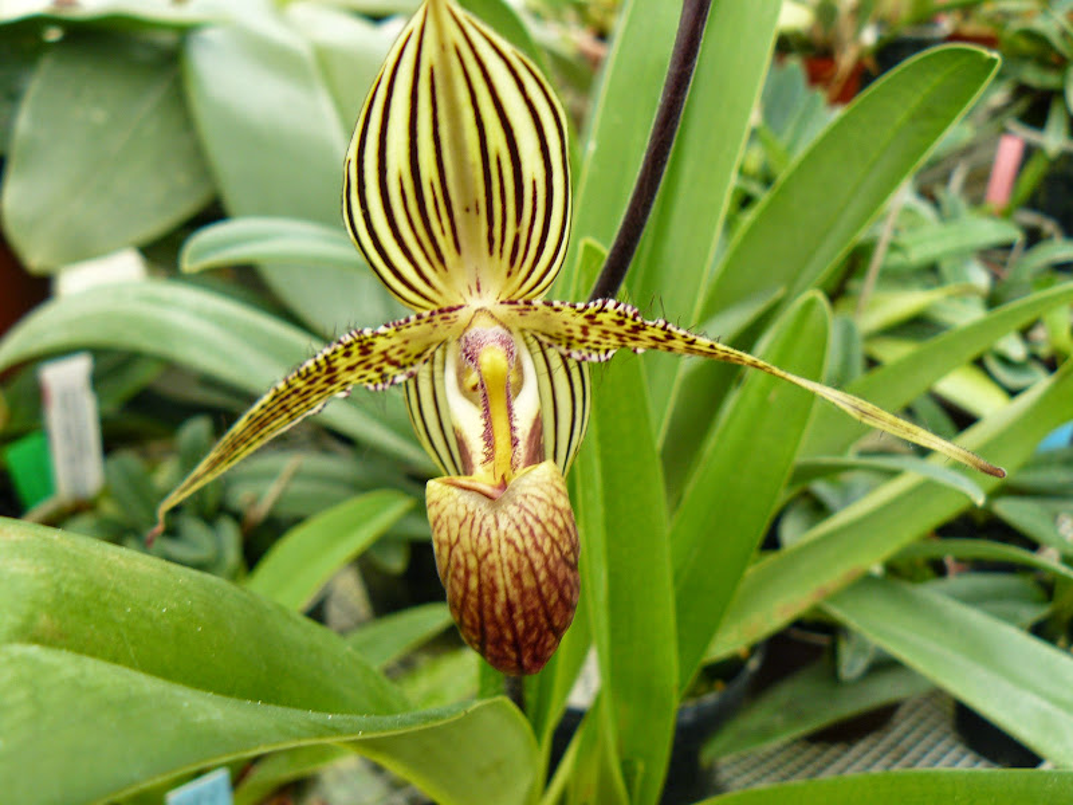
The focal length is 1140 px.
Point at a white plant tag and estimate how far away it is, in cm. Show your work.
Position in the image: (73, 427)
Edges: (65, 358), (81, 499)
Size in the image = √((81 - 65)² + (499 - 358)²) = 142 px
Physical size ≈ 5.3 cm
Distance = focal length × physical size / size in the image = 1140 × 5.3 / 142 = 42.5 cm
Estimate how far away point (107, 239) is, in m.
0.48
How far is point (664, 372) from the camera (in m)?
0.35
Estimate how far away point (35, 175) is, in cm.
47.2
